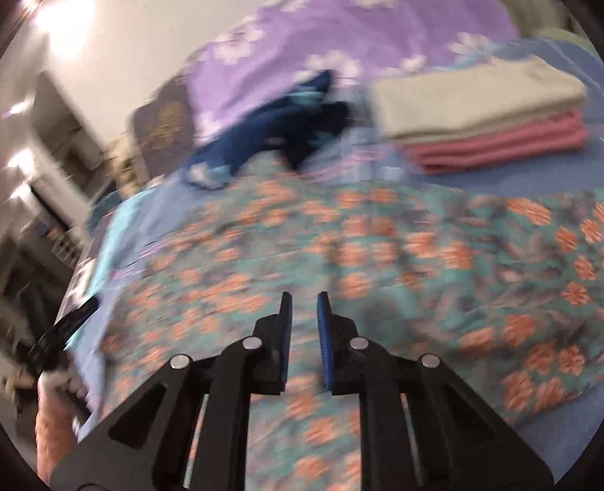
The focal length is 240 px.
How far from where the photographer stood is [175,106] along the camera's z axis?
843 mm

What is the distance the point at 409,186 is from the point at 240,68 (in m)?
0.891

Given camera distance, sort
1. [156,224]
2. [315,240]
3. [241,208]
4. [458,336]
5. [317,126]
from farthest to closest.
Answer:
[156,224]
[317,126]
[241,208]
[315,240]
[458,336]

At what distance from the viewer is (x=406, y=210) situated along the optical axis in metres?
0.151

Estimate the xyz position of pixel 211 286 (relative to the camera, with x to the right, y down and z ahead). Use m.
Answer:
(-0.086, 0.039, 0.210)

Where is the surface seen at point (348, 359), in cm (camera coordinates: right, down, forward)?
(1.6, 4.0, 7.3)

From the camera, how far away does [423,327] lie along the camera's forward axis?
10.1cm

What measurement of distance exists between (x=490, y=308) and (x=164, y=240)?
437 millimetres

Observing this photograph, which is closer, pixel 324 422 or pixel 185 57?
pixel 324 422

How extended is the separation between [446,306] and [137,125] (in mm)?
1431

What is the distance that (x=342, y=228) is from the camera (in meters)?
0.178

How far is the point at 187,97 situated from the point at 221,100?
8.55 inches

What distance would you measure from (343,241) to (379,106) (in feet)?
0.387

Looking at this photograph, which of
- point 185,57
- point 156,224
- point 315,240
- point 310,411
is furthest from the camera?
point 185,57

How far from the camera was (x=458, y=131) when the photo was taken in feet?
0.398

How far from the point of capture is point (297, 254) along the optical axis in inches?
7.43

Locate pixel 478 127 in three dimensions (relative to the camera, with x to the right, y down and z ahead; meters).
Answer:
(0.124, -0.081, 0.114)

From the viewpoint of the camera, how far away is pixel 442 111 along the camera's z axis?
0.131 m

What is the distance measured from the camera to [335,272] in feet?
0.526

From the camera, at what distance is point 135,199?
65.0 centimetres

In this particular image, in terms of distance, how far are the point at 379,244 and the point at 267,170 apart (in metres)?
0.145

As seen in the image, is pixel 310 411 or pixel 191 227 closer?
pixel 310 411
